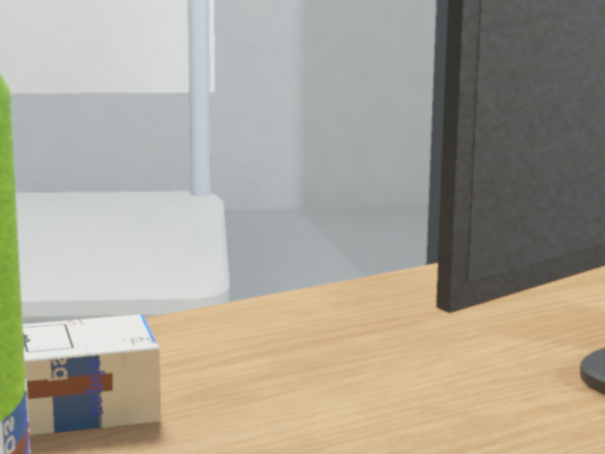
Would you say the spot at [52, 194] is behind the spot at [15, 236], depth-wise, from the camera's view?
yes

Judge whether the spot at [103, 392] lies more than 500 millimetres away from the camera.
yes

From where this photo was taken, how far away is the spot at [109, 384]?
The depth is 708 millimetres.

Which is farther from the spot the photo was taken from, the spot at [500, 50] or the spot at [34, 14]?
The spot at [34, 14] is further away.

